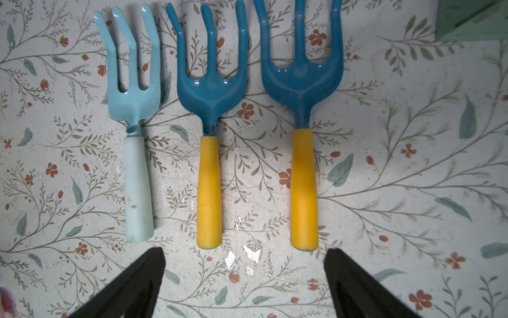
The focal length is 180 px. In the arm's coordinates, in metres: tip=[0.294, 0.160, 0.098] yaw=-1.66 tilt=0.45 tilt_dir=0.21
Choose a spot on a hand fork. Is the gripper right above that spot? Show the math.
Hand fork: pixel (133, 105)
Spot straight below the gripper: (260, 204)
Offset right in the picture ≈ -0.138 m
Offset up in the picture ≈ 0.098 m
Picture right, in the arm's axes = (cos(yaw), sin(yaw)) = (cos(-1.66), sin(-1.66)) = (-0.089, -0.996)
Picture up, in the arm's axes = (-sin(yaw), cos(yaw)) = (0.996, -0.089)
Move = offset right · picture right + offset up · picture up = -0.138 · (-0.089, -0.996) + 0.098 · (0.996, -0.089) = (0.110, 0.129) m
Goal = tip + move = (0.294, 0.160) + (0.110, 0.129) = (0.404, 0.289) m
Length of the move = √(0.110² + 0.129²) = 0.170 m
Lined up (within 0.02 m)? 0.170 ≥ 0.02, so no
